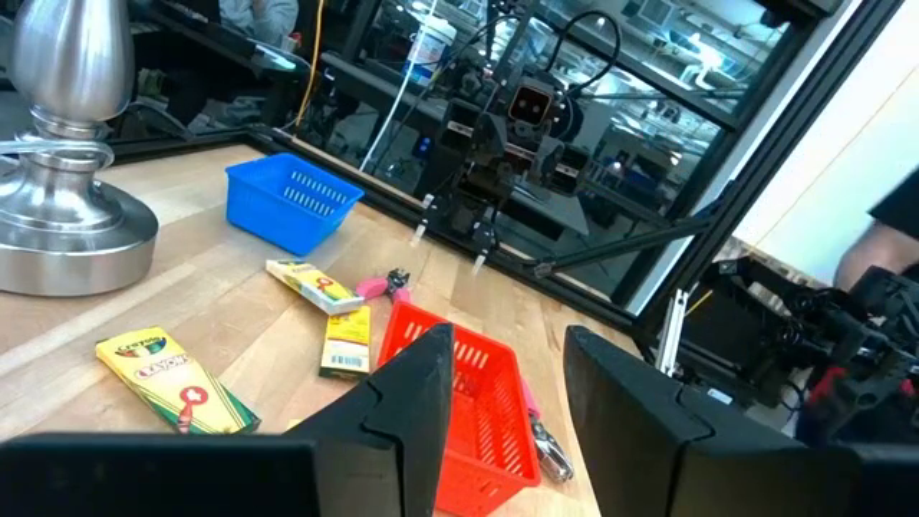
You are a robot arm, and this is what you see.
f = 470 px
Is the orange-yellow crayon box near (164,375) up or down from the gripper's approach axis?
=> down
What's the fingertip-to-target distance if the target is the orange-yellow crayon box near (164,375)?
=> about 272 mm
